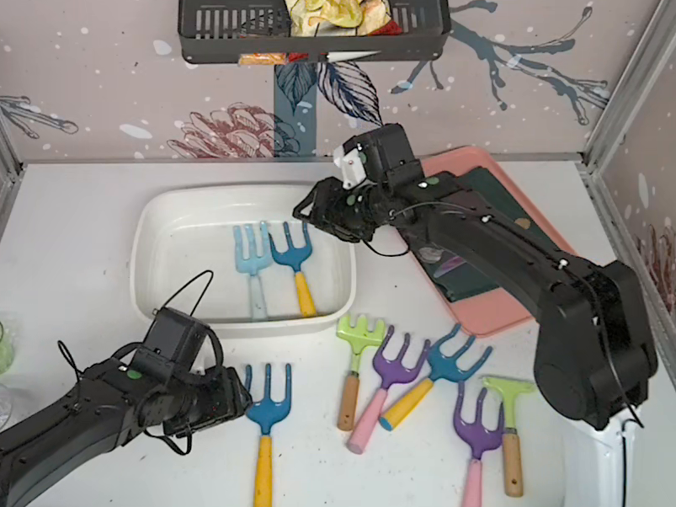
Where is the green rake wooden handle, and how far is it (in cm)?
(359, 336), 97.7 cm
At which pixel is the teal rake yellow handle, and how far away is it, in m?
(441, 368), 0.942 m
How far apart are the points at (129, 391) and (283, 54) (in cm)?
53.8
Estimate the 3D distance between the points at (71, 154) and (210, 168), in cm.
28.9
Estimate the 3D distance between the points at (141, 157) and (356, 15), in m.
0.578
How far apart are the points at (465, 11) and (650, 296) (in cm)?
60.0
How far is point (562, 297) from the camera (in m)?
0.536
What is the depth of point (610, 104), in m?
1.181
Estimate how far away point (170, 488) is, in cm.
84.2
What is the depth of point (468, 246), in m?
0.655
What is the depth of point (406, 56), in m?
0.944
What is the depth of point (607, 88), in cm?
118.0
